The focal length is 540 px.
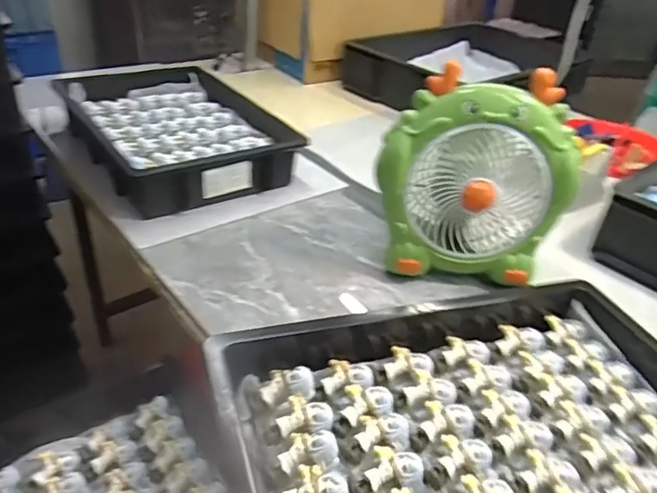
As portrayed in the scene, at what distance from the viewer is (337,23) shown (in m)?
1.29

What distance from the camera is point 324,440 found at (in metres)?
0.46

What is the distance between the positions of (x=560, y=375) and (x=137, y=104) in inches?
34.41

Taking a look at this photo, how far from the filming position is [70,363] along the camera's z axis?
3.542 ft

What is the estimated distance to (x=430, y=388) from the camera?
523 mm

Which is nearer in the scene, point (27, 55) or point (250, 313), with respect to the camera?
point (250, 313)

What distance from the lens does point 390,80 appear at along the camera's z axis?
1.27 meters

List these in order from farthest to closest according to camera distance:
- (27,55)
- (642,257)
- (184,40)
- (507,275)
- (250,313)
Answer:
(184,40) > (27,55) > (642,257) > (507,275) > (250,313)

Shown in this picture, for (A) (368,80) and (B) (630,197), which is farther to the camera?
(A) (368,80)

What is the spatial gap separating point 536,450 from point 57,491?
0.50m

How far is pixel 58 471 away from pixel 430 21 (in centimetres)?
137.2

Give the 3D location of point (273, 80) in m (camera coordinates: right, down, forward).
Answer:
(-0.143, -0.429, 1.398)

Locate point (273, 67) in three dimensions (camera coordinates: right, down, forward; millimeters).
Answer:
(-146, -475, 1431)

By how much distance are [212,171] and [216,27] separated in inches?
71.91

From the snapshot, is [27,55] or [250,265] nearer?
[250,265]

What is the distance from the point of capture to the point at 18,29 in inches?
66.17

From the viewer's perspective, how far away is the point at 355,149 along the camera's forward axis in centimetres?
108.3

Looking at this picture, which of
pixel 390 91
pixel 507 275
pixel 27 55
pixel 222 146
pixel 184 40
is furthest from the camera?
pixel 184 40

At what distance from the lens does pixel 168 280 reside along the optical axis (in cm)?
70.1

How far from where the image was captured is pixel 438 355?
573 mm

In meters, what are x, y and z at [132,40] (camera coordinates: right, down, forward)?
(-0.795, -0.835, 2.181)

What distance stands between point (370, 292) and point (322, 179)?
1.015ft

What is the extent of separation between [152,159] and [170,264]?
0.767 ft
